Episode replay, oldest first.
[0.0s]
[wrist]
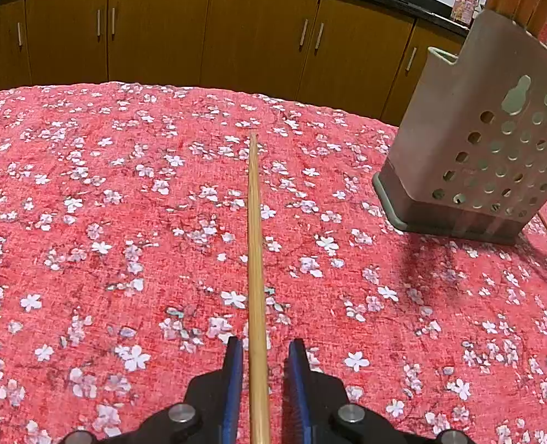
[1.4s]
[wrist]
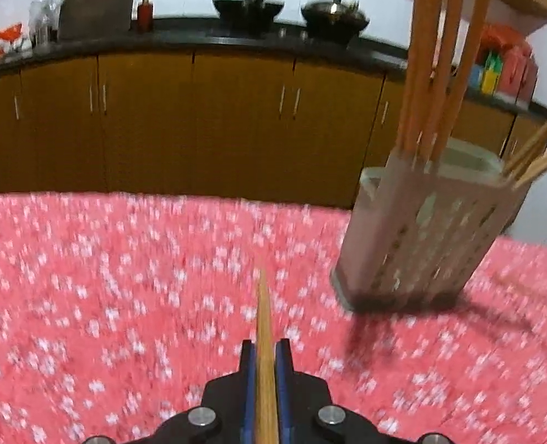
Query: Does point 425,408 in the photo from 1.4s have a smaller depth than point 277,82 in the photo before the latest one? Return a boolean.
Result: true
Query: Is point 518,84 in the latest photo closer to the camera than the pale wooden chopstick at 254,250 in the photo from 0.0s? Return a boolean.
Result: false
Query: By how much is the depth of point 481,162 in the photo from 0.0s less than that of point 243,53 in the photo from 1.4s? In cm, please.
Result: 96.2 cm
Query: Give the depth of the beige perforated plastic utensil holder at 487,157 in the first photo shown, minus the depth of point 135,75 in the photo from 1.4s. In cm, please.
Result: -94.6 cm
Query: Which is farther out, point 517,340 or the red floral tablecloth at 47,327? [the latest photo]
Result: point 517,340
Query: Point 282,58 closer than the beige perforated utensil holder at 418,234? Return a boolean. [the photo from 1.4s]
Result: false
